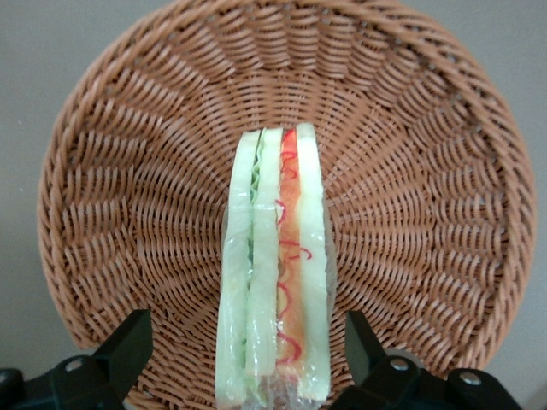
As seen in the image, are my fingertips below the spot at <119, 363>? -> no
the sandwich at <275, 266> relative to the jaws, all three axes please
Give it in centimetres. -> 1.2 right, 2.8 up, 0.8 back
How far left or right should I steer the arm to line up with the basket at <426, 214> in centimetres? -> 11.9 right
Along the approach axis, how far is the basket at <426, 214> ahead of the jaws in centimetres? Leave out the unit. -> 7.5
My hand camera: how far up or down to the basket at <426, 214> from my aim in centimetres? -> 3.7 up
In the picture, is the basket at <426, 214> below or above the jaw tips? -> above
